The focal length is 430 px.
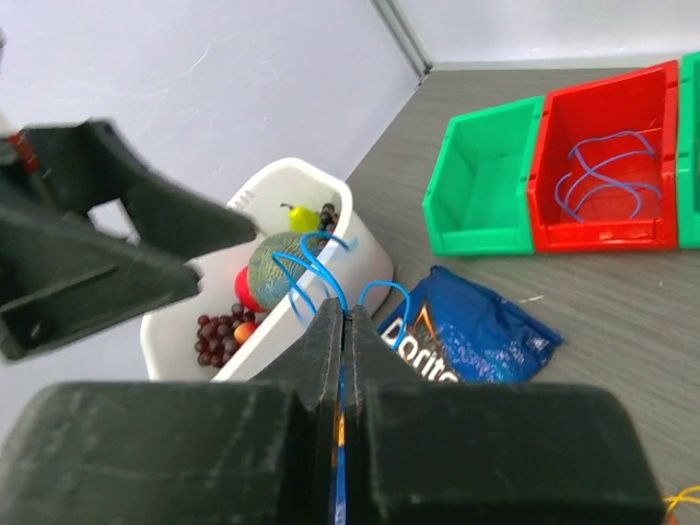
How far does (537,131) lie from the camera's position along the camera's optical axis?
18.00 inches

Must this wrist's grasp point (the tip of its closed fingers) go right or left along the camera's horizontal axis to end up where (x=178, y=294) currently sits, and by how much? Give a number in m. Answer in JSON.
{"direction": "left", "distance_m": 0.072}

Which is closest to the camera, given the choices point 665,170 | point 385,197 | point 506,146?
point 665,170

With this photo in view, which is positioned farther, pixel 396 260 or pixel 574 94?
pixel 396 260

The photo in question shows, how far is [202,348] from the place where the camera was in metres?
0.630

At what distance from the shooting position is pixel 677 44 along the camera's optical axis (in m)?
0.508

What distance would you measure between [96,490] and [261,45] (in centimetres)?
75.9

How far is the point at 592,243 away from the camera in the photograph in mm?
403

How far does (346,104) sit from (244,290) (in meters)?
0.401

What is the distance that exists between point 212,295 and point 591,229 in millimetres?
535

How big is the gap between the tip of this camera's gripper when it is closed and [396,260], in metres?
0.447

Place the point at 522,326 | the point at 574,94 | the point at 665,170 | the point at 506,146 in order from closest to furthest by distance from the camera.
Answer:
1. the point at 665,170
2. the point at 522,326
3. the point at 574,94
4. the point at 506,146

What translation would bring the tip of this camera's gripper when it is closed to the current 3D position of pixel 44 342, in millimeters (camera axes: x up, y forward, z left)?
(-18, 37, 132)

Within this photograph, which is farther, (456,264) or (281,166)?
(281,166)

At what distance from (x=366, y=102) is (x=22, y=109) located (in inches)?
21.47

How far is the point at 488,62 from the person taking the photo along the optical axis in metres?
0.728

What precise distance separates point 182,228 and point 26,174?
0.082 metres

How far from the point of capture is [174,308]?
0.654 meters

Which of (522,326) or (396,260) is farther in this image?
(396,260)

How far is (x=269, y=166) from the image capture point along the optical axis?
635 millimetres

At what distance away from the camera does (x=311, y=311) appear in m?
0.474

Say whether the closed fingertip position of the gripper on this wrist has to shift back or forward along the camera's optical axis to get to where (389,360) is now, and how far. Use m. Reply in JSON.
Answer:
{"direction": "back", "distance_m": 0.056}

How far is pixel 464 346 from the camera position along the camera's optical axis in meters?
0.428

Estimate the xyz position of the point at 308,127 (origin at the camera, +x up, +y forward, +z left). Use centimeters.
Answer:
(24.5, 77.8, 7.8)

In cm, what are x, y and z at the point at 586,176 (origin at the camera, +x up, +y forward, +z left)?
(9.6, 47.7, -26.4)

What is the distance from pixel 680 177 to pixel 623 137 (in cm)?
15.4

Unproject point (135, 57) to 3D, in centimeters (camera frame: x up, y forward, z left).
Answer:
(28.8, 59.7, 30.5)
